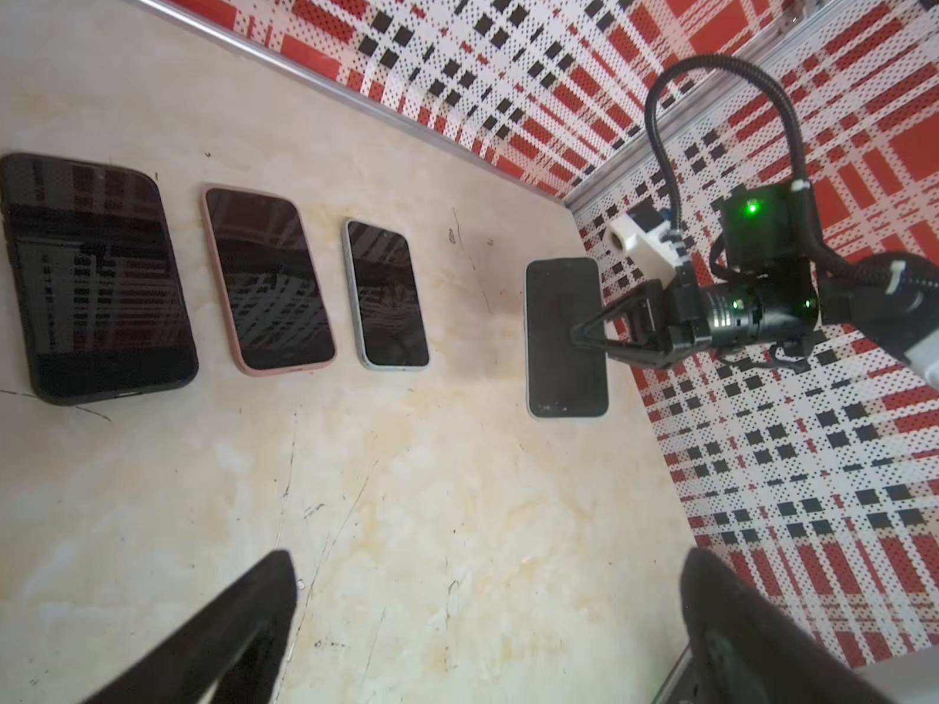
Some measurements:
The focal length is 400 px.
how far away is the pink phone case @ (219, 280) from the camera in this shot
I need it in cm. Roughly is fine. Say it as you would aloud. Twenty-nine centimetres
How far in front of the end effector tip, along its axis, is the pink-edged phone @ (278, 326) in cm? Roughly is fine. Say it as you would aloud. Twenty-two centimetres
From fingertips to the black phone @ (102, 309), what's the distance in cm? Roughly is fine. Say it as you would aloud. Twenty-nine centimetres
